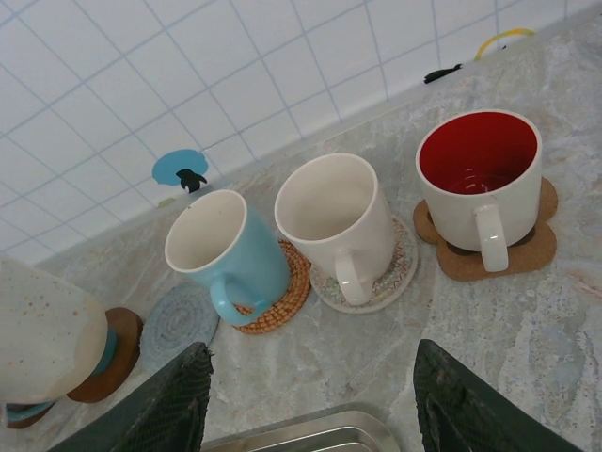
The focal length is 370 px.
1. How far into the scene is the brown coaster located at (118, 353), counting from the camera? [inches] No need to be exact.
Around 16 inches
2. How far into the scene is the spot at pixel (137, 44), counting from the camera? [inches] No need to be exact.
Around 16 inches
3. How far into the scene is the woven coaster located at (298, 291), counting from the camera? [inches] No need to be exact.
Around 14 inches
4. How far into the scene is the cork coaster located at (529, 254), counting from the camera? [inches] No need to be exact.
Around 11 inches
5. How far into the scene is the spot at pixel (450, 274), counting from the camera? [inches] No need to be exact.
Around 12 inches
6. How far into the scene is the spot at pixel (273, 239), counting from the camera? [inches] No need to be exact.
Around 13 inches
